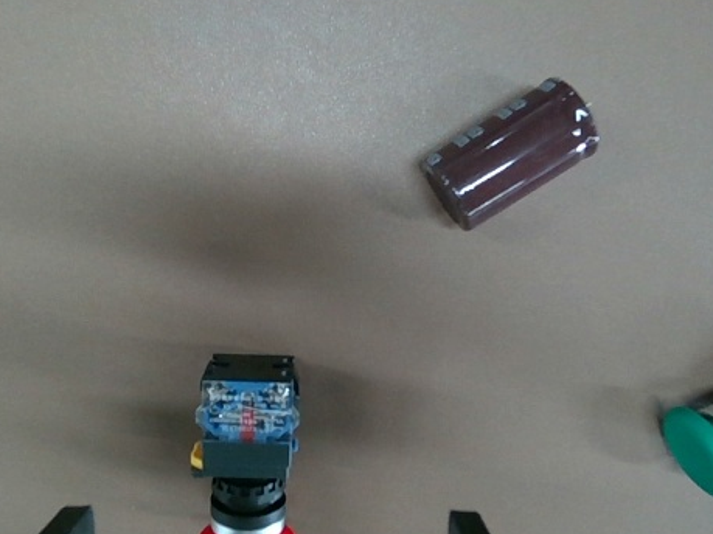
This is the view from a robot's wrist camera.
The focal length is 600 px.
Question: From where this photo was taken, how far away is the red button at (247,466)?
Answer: 21.2 cm

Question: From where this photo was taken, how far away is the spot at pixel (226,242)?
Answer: 22.4 cm

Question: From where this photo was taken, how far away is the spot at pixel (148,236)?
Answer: 22.1 cm

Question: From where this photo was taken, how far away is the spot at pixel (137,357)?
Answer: 23.0 cm

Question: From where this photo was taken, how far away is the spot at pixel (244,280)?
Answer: 22.8 cm

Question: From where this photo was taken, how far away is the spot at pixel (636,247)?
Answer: 23.8 cm

